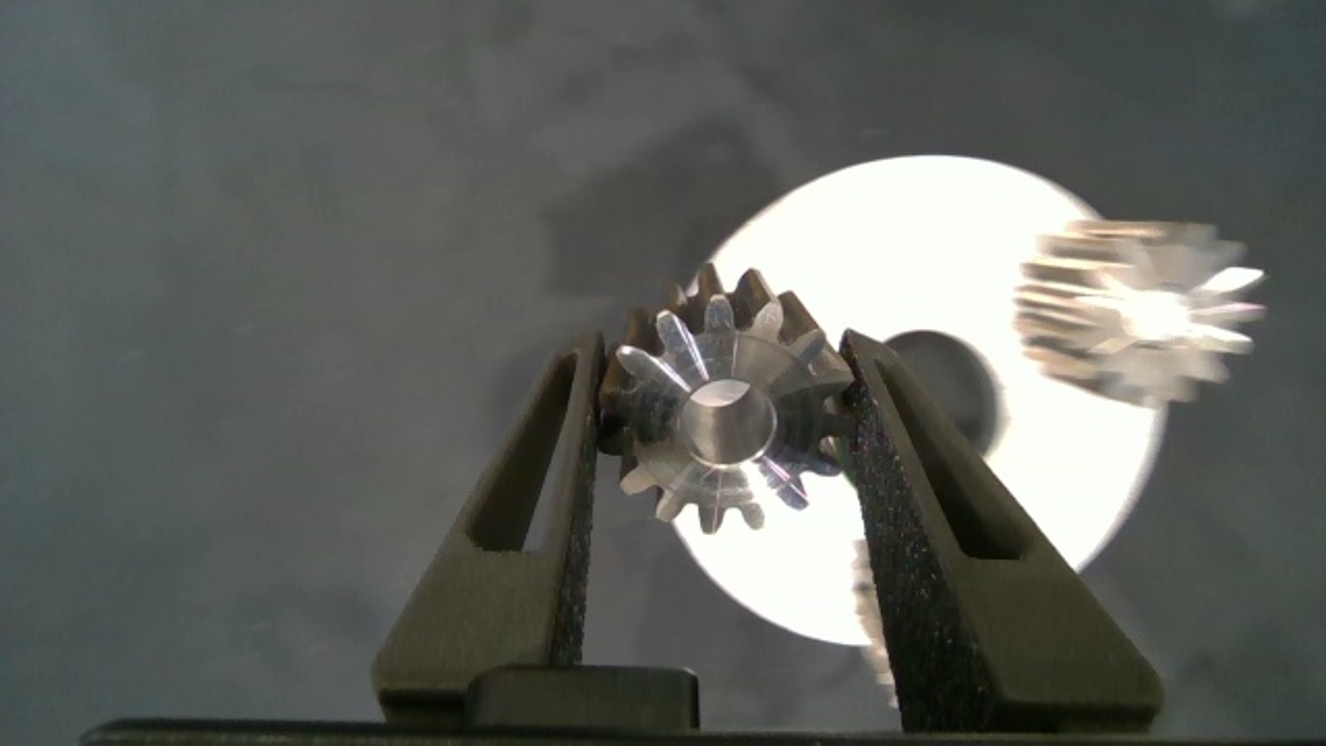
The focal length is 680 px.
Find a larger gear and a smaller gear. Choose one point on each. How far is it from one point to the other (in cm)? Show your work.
Larger gear: pixel (730, 417), depth ≈ 11.1 cm
Smaller gear: pixel (1130, 297), depth ≈ 15.4 cm
Offset across the image ≈ 10.0 cm
Depth offset = 15.4 - 11.1 = 4.3 cm
Distance = sqrt(offset across the image^2 + depth offset^2) = sqrt(10.0^2 + 4.3^2) = 10.9 cm
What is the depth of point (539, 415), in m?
0.099
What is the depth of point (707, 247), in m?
0.180
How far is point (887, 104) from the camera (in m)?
0.174
